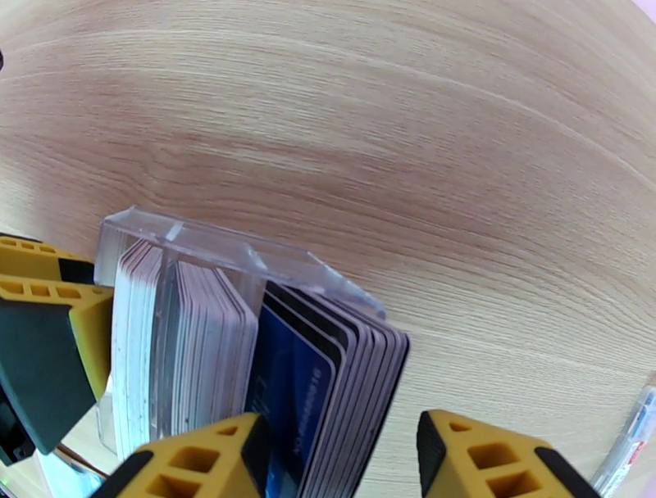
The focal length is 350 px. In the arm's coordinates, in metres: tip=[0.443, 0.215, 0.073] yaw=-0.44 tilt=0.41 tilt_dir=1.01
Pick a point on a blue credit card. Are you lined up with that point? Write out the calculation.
Blue credit card: at (292, 374)
Spot straight below the gripper: (346, 428)
Offset right in the image ≈ -0.014 m
Offset up in the image ≈ 0.019 m
Image right, in the arm's axes = (cos(yaw), sin(yaw)) = (cos(-0.44), sin(-0.44)) = (0.905, -0.426)
Image up, in the arm's axes = (-sin(yaw), cos(yaw)) = (0.426, 0.905)
Move = offset right × image right + offset up × image up = -0.014 × (0.905, -0.426) + 0.019 × (0.426, 0.905) = (-0.005, 0.023) m
Goal = tip + move = (0.443, 0.215) + (-0.005, 0.023) = (0.438, 0.238) m
Distance to move = √((-0.005)² + 0.023²) = 0.024 m
Lined up (within 0.02 m)? 0.024 ≥ 0.02, so no
